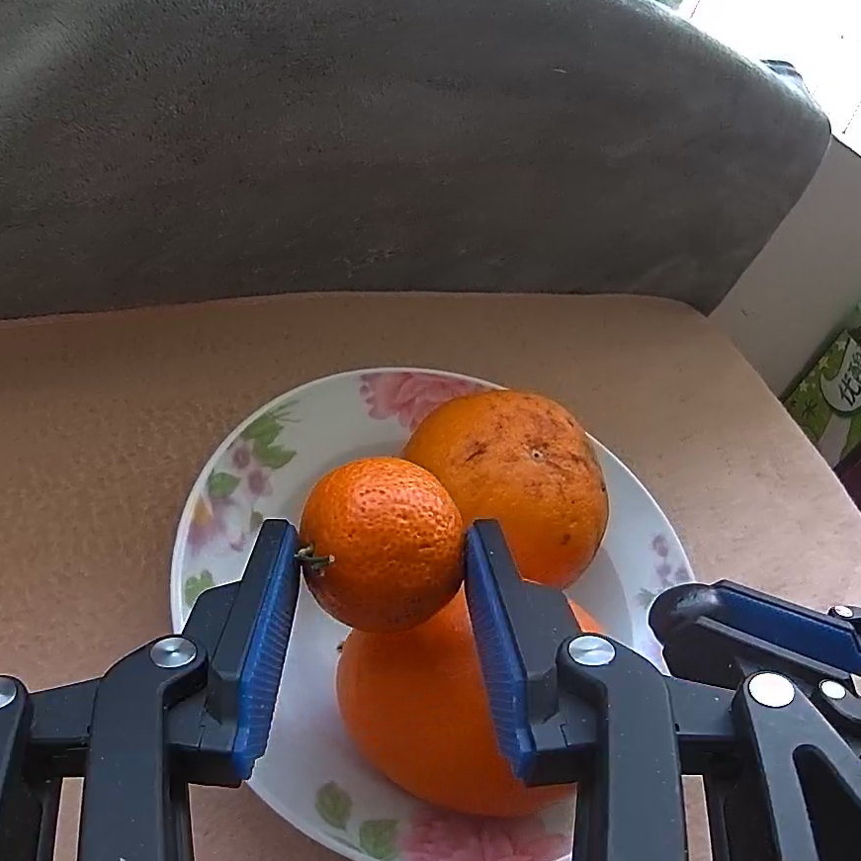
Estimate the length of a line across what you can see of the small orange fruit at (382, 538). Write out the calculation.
Physical span: about 3.5 cm
Opposite edges: (372, 458), (394, 631)
Span in the image = sqrt((394 - 372)^2 + (631 - 458)^2) = 174 px
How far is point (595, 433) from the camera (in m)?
0.278
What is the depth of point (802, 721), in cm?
5.5
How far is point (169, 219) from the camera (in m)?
0.197
